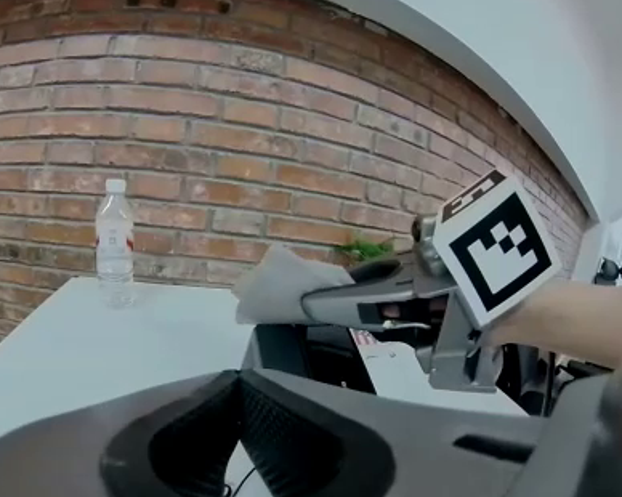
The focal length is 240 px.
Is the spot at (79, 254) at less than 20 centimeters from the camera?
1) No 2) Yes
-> 1)
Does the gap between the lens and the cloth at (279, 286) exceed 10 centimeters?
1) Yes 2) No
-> 1)
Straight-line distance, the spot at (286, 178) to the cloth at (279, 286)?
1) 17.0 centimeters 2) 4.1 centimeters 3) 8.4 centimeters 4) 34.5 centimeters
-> 4)
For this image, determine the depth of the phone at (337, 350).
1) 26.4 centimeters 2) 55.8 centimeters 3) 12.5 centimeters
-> 1)
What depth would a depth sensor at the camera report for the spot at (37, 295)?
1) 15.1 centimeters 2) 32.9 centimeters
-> 2)
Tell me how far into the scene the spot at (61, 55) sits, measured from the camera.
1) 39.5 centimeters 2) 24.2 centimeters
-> 2)
